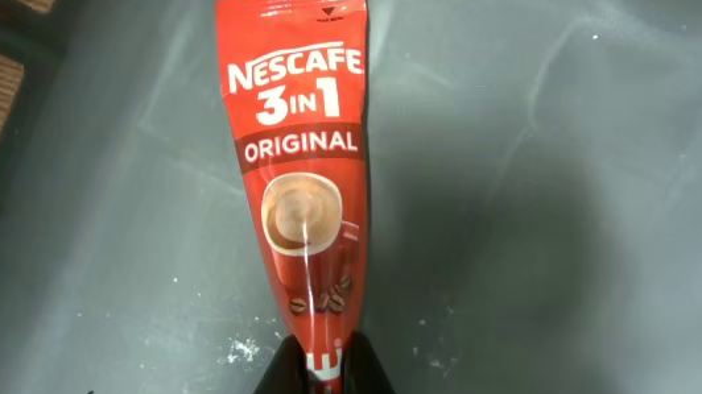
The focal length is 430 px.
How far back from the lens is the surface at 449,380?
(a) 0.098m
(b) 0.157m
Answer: (a)
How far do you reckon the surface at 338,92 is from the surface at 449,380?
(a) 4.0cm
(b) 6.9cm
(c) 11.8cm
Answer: (b)
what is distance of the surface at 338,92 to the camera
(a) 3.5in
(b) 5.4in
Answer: (a)
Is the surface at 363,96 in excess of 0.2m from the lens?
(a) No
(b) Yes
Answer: (a)
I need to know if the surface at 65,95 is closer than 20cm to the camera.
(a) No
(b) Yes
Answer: (b)
